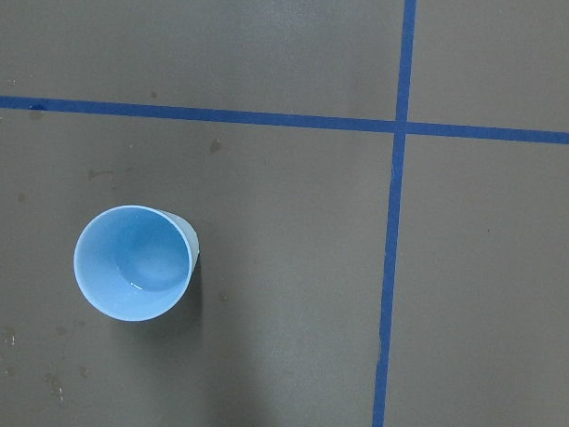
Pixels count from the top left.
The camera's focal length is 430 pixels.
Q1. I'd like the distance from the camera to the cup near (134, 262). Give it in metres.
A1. Approx. 0.353 metres.

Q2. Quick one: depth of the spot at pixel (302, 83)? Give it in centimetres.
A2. Approx. 35.4 centimetres.

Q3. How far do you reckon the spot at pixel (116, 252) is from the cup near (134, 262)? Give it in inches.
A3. Approx. 0.9 inches.

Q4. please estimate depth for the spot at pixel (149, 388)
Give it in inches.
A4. Approx. 14.5 inches.

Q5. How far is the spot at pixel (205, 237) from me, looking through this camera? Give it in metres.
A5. Approx. 0.362 metres.

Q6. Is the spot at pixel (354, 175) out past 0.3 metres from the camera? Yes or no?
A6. Yes.

